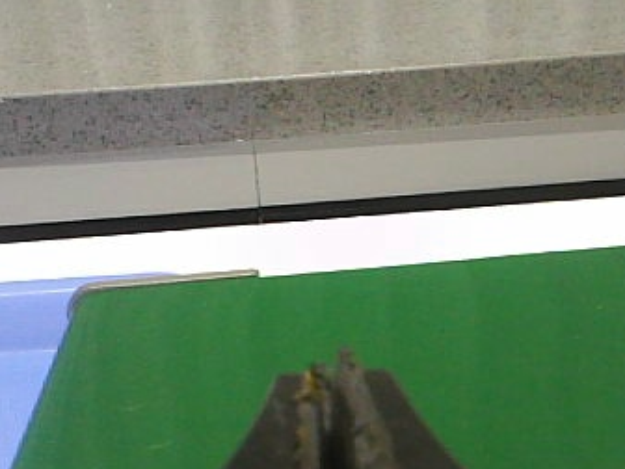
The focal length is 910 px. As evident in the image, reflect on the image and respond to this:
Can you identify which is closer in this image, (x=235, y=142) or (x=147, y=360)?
(x=147, y=360)

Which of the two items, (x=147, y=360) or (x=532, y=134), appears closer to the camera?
(x=147, y=360)

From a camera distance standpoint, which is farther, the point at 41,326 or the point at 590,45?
the point at 590,45

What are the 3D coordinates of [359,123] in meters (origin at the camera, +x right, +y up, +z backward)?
(0.029, 0.067, -0.548)

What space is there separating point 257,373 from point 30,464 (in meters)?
0.080

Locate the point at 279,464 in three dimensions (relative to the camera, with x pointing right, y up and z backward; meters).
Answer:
(-0.003, -0.024, -0.094)

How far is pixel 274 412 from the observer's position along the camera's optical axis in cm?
10.8

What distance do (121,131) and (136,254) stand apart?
0.242 ft

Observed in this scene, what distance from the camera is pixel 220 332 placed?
1.140 feet

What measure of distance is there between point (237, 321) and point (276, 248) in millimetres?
187

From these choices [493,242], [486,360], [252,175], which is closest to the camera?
[486,360]

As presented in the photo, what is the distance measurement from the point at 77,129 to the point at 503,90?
0.833ft

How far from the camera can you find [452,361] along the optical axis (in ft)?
1.052

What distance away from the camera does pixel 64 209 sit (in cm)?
57.4

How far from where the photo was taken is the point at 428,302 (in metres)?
0.355

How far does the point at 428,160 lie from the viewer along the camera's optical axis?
564 millimetres

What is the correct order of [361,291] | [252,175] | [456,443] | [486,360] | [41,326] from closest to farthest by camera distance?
[456,443], [486,360], [361,291], [41,326], [252,175]

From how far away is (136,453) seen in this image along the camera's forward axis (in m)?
0.291

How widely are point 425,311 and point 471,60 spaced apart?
23.4 cm

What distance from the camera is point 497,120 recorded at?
552mm

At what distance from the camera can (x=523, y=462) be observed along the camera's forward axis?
27.3 cm

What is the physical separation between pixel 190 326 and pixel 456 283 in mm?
107

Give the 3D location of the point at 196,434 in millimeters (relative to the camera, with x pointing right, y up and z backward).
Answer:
(-37, -65, -296)
